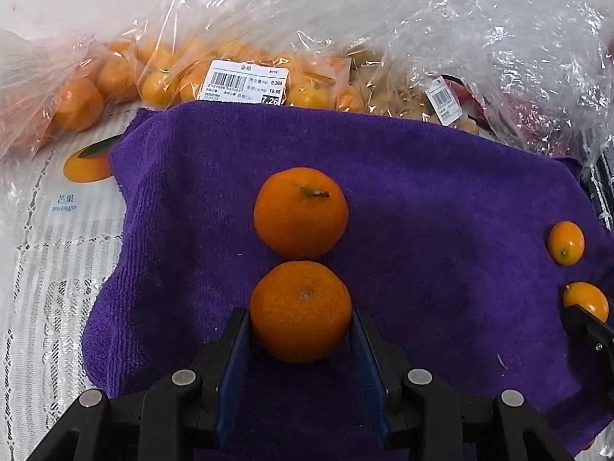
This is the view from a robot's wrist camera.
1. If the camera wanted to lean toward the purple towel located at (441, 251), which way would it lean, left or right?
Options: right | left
right
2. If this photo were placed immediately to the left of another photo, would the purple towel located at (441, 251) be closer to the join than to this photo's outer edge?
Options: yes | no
yes
